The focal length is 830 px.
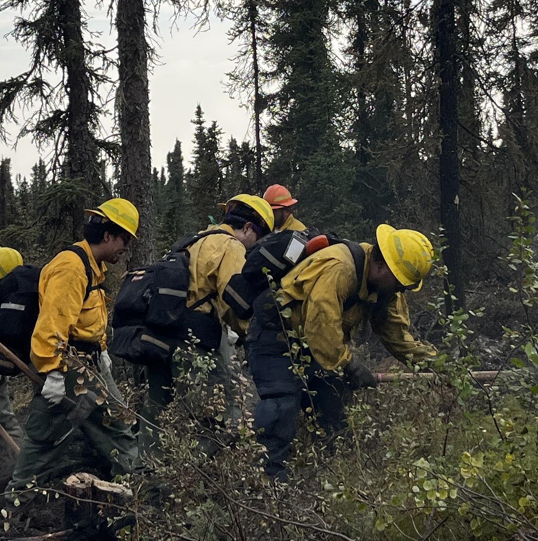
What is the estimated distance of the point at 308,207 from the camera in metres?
20.6

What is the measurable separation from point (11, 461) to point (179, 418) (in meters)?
4.73

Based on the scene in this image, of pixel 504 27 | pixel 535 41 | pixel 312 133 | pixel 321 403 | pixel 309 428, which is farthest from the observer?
pixel 535 41

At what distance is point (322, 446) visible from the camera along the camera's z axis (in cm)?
488

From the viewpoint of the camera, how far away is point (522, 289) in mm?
4123

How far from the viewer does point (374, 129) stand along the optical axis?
21329 mm

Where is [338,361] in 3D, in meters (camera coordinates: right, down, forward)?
(0.44, 0.57, 5.31)

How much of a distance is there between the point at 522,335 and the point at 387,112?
54.7ft

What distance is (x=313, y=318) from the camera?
5251 mm

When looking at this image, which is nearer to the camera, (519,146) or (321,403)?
(321,403)

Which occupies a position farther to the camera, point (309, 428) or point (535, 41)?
point (535, 41)

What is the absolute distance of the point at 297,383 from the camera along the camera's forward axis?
555 cm

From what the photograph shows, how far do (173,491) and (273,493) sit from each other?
47cm

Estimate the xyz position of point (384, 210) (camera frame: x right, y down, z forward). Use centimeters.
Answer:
(290, -150, 2080)

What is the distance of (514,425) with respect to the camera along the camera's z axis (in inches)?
144

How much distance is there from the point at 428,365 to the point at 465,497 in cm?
129

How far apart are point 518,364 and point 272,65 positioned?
22294 millimetres

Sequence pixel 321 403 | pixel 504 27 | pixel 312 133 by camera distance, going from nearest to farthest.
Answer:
pixel 321 403 < pixel 504 27 < pixel 312 133

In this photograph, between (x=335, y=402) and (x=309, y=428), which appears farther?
(x=335, y=402)

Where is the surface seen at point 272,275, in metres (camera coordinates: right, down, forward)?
(0.03, 0.04, 5.83)

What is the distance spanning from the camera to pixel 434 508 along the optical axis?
3.12 meters

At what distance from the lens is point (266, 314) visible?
5.71 metres

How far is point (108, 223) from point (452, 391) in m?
2.91
